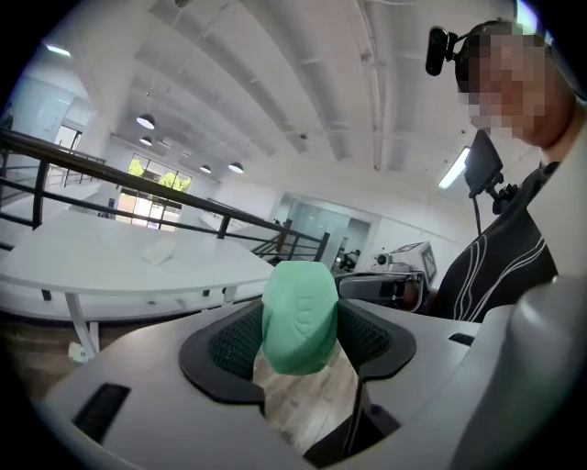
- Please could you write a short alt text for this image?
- A wrist-camera view of a gripper holding a light green object in a bright white room, with a person at the right.
- What's the distance from my viewpoint to the green soap at (x=299, y=318)?
- 0.08 m
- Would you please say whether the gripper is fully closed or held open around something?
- The gripper is partly open, with its jaws on either side of an object.
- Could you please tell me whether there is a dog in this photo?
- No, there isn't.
- Estimate depth: the spot at pixel (x=192, y=187).
- 6.14 m
- what depth is the spot at pixel (x=181, y=186) at
- 5.83 m
- Compute the depth difference, the spot at pixel (x=359, y=123) minus the spot at pixel (x=171, y=260).
- 1.99 m
